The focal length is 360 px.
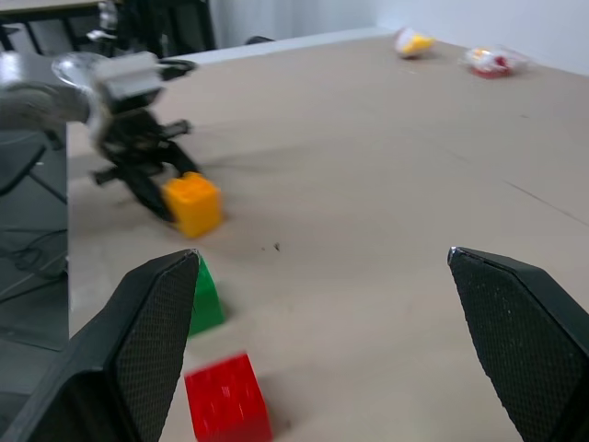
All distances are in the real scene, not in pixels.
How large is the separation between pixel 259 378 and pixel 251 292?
0.206 ft

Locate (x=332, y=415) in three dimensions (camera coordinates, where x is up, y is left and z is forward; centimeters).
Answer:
(-9.8, -2.1, 18.1)

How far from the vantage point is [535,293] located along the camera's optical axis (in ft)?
0.226

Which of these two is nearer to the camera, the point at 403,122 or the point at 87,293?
the point at 87,293

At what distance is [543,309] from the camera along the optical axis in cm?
6.5

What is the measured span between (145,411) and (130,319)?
0.017m

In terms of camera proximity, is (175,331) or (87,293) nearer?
(175,331)

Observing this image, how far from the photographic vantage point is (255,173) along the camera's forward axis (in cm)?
37.6

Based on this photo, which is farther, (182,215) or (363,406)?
(182,215)

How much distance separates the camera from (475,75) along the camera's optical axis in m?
0.610

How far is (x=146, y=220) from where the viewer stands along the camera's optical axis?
32.2cm

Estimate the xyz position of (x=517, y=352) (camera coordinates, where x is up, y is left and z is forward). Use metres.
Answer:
(-0.026, -0.045, 0.072)

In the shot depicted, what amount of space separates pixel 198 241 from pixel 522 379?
0.833ft

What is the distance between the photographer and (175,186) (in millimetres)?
289

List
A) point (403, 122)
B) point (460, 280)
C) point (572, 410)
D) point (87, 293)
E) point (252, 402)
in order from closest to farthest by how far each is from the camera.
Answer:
point (572, 410)
point (460, 280)
point (252, 402)
point (87, 293)
point (403, 122)

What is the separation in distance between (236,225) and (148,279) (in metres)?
0.236

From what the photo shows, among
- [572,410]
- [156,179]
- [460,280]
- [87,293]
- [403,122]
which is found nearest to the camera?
[572,410]

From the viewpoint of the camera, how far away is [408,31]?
70.3 centimetres

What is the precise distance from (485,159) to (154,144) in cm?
33.7

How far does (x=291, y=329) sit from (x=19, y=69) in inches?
11.67

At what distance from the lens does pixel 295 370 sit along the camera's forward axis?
0.201 metres

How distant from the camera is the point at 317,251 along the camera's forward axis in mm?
279

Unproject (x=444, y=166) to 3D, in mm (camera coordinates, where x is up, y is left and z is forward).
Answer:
(56, -160, 378)
